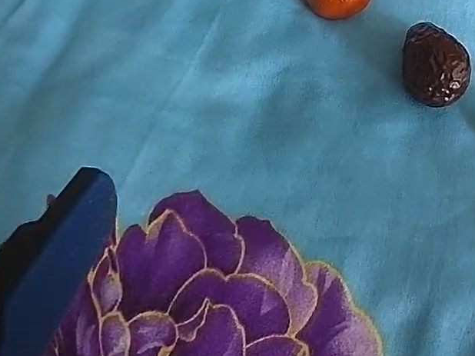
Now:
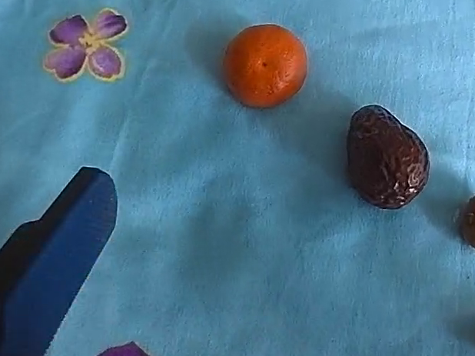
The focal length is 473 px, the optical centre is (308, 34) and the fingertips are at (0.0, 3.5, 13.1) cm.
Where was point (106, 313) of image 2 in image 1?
[179, 163]
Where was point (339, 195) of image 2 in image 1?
[393, 94]
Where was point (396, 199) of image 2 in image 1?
[441, 92]
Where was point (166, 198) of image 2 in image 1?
[245, 77]
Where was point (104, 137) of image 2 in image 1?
[198, 25]
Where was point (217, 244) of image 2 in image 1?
[284, 118]
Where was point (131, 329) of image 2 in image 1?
[199, 178]
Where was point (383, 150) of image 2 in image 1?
[433, 46]
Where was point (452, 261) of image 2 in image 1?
out of view
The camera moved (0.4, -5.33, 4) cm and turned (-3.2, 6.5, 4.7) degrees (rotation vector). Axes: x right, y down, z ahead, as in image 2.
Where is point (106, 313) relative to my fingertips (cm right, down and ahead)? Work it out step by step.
Same point in image 1: (179, 163)
Lens distortion: too large to triangulate
Depth by eye ≈ 13.7 cm
Right of the camera ≈ -7.2 cm
Down from the camera ≈ 10.0 cm
Offset = (right, down, depth) - fingertips = (-7.2, 10.0, 13.7) - (0.0, 3.5, 13.1) = (-7.2, 6.5, 0.6) cm
Between the fingers? no
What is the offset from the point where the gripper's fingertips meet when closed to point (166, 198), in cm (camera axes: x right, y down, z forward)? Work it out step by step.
Same point in image 1: (245, 77)
Lens distortion: too large to triangulate
Depth by eye ≈ 17.0 cm
Right of the camera ≈ -5.5 cm
Down from the camera ≈ 6.4 cm
Offset = (right, down, depth) - fingertips = (-5.5, 6.4, 17.0) - (0.0, 3.5, 13.1) = (-5.5, 2.9, 3.9) cm
Between the fingers? no
